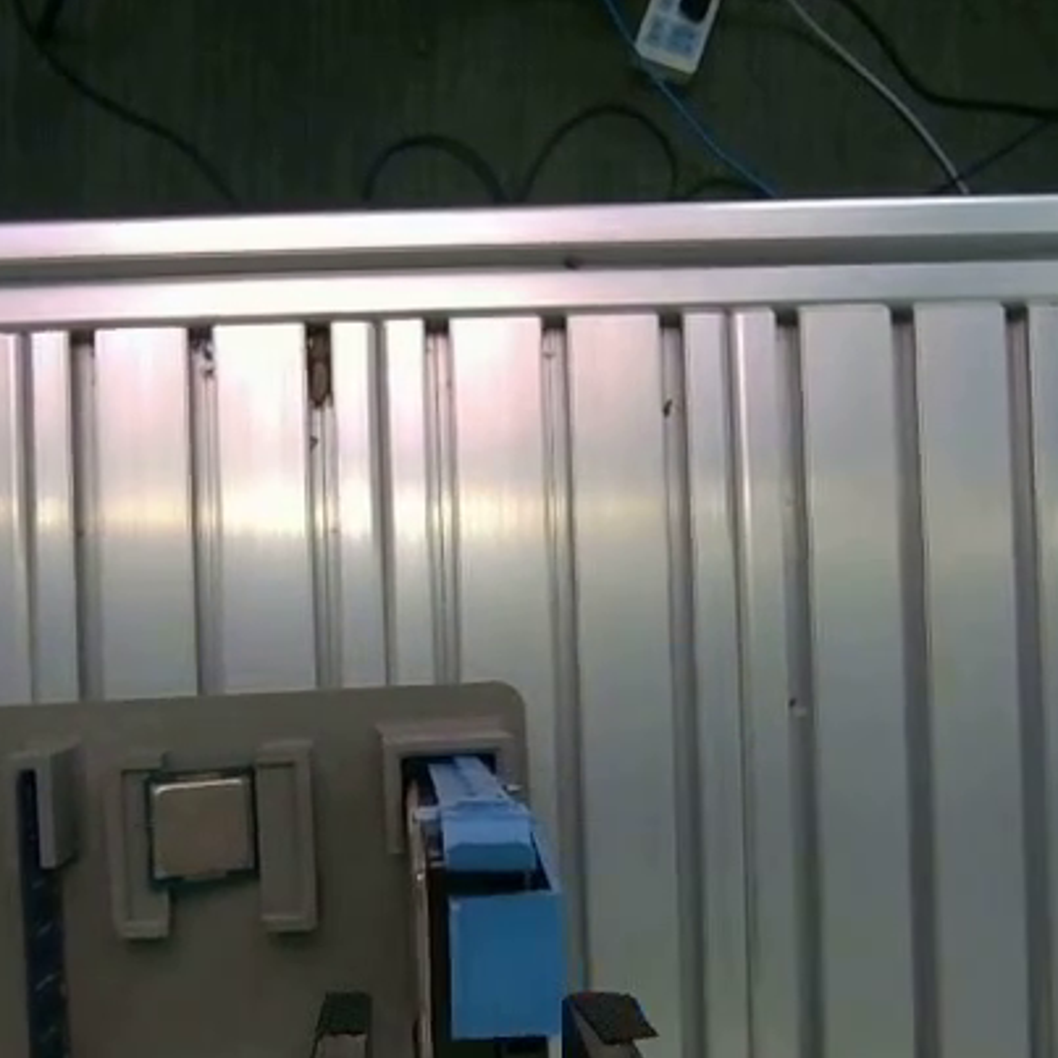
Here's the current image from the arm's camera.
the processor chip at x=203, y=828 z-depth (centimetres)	33.1
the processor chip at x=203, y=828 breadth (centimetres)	3.2
